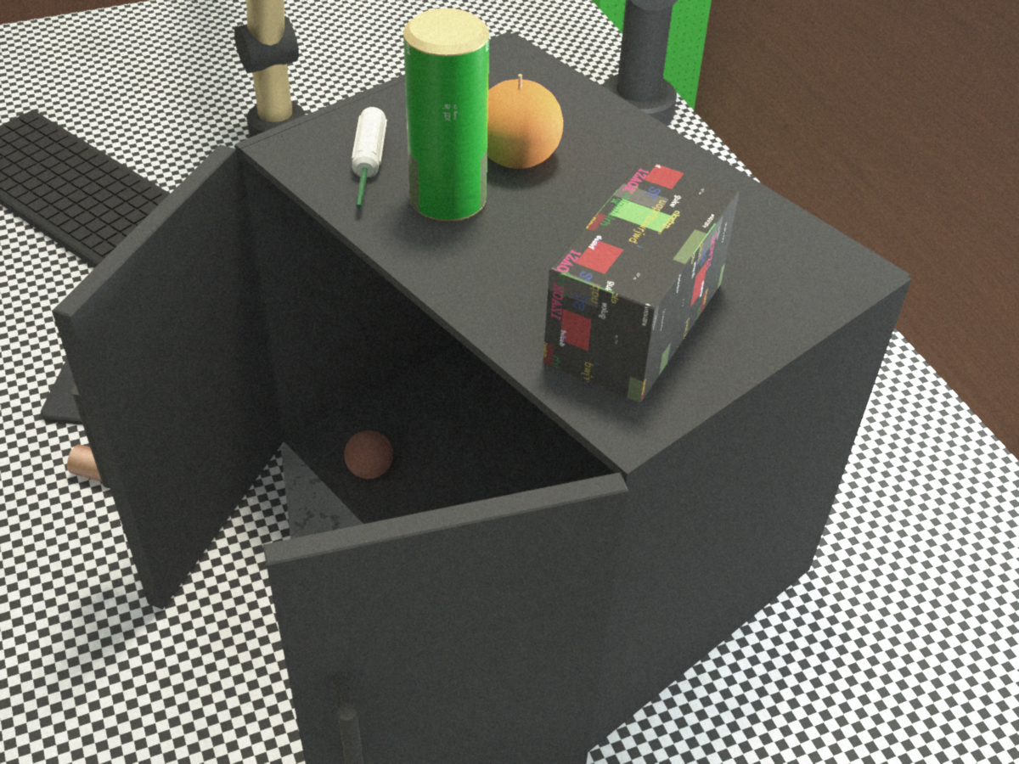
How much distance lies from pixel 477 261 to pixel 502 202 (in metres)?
0.067

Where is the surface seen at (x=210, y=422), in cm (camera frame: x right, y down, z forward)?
(-23.9, 3.2, 95.7)

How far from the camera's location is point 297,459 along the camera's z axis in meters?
1.092

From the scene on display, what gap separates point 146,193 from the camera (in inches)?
52.65

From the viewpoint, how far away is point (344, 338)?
107.2cm

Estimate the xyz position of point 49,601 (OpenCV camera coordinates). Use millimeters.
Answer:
(-375, 179, 978)

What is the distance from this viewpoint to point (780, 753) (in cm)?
90.2

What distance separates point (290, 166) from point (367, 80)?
727 millimetres

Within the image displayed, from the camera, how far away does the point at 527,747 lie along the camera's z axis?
0.838 metres

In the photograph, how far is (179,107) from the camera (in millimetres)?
1490

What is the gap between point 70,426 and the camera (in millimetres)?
1113

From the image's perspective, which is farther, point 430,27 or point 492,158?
point 492,158

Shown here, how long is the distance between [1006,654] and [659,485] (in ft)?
1.446

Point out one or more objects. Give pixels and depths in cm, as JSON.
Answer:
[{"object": "ball", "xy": [368, 454], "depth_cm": 103.9}, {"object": "screwdriver", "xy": [368, 148], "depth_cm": 84.5}]

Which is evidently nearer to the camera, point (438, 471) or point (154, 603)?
point (154, 603)

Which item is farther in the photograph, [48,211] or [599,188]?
[48,211]

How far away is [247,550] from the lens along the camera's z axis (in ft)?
3.345

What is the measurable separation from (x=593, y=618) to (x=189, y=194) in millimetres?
400
